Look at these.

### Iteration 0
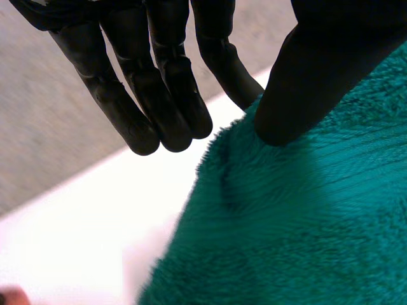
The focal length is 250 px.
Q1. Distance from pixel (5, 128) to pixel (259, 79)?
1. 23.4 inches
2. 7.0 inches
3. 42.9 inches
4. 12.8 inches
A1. 1

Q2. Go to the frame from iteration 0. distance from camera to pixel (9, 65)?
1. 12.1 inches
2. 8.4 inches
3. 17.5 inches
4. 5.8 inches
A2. 3

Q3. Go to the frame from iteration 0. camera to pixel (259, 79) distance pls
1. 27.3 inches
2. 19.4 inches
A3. 1


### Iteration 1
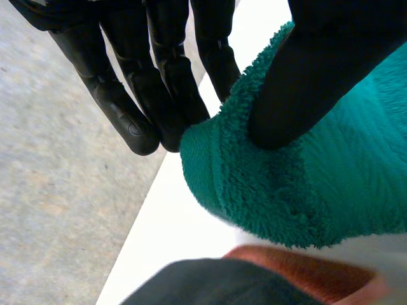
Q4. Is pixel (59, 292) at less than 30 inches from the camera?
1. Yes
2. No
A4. 1

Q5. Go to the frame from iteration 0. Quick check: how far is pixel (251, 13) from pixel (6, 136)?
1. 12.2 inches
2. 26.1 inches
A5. 2

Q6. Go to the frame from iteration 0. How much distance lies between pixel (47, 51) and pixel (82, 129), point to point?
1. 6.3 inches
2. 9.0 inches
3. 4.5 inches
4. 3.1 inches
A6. 1

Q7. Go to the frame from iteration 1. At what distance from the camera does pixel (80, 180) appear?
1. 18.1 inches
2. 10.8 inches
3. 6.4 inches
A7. 1

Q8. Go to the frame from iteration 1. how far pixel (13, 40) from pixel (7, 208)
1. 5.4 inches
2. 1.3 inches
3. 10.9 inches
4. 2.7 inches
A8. 3

